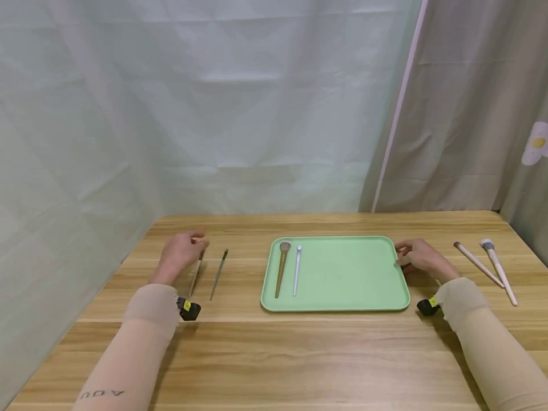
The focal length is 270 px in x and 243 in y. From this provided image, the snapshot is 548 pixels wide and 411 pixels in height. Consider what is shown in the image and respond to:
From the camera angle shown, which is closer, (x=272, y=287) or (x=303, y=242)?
(x=272, y=287)

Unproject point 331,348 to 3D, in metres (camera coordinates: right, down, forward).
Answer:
(0.103, 0.280, 0.465)

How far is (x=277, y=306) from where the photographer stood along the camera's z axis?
1.793 ft

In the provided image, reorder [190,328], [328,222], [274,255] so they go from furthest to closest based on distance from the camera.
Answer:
1. [328,222]
2. [274,255]
3. [190,328]

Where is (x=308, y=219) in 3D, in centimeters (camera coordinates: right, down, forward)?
(10.0, 4.3, 76.3)

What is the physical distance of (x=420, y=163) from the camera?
63.4 cm

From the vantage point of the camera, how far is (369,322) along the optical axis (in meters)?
0.494

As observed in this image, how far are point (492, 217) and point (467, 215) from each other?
0.071 m

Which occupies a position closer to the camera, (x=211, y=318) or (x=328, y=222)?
(x=211, y=318)

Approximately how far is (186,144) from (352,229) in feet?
1.581

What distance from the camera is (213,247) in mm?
725

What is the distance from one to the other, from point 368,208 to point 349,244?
0.554 feet

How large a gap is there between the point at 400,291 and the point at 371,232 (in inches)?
7.57

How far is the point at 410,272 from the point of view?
1.845ft

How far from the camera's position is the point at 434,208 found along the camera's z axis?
2.455 ft

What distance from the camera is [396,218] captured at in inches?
28.35

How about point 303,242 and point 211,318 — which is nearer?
point 211,318

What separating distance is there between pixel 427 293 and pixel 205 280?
0.482m

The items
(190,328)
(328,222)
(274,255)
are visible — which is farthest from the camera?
(328,222)

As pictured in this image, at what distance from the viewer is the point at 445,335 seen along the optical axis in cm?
44.8

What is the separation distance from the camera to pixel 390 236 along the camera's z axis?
652mm

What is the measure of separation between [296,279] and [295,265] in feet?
0.144

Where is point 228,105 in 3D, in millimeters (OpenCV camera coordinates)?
(-100, -248, 631)
